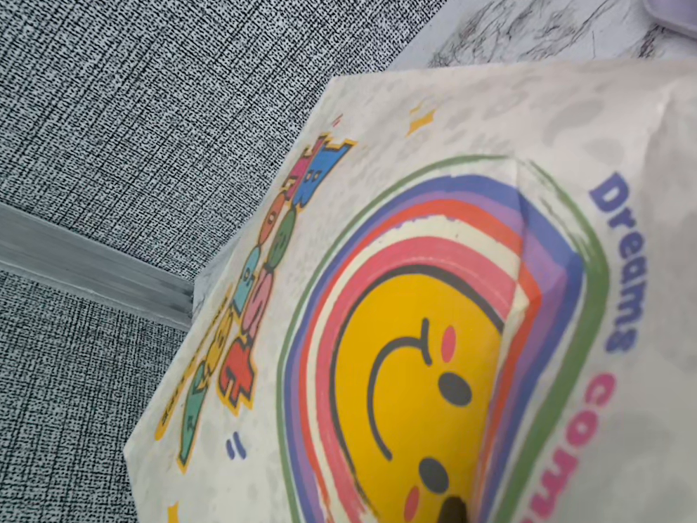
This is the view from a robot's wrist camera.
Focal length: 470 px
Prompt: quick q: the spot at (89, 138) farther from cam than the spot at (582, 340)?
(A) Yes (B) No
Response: A

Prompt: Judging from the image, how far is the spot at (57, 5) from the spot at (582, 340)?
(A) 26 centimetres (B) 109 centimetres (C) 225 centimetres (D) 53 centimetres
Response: D

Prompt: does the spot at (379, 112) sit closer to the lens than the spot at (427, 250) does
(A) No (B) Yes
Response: A

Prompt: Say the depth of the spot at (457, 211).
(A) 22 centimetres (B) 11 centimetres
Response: B

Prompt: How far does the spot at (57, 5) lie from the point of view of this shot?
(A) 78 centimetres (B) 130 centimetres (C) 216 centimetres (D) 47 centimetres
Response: D

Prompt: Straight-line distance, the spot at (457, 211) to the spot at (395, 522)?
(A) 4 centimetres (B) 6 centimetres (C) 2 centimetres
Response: B

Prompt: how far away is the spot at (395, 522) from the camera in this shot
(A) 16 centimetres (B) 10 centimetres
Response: B

